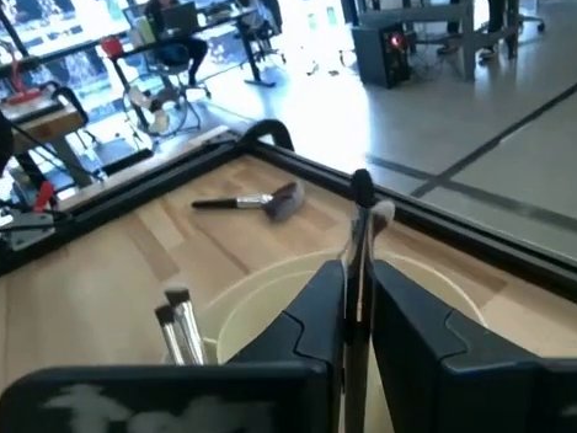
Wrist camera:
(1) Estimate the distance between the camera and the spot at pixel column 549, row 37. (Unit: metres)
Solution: 3.29
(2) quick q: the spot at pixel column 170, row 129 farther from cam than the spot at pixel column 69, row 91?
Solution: yes
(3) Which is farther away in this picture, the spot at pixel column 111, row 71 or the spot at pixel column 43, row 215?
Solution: spot at pixel column 111, row 71
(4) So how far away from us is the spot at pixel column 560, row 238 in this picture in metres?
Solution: 1.40
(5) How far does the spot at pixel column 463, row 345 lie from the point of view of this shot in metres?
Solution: 0.06
